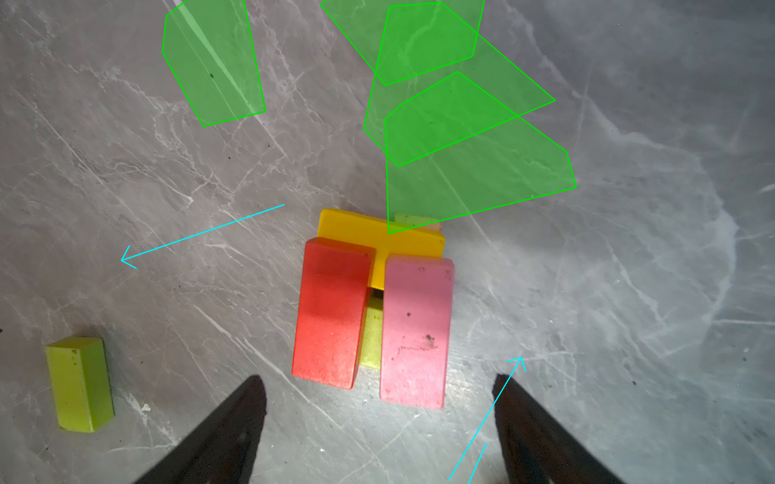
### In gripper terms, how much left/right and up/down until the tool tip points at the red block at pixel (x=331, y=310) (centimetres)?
2 cm left, 1 cm up

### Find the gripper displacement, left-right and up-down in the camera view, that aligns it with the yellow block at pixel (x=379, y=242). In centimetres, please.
0 cm right, 3 cm up

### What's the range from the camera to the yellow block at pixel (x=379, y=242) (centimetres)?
~13 cm

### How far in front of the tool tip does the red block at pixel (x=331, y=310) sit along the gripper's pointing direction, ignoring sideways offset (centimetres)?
~3 cm

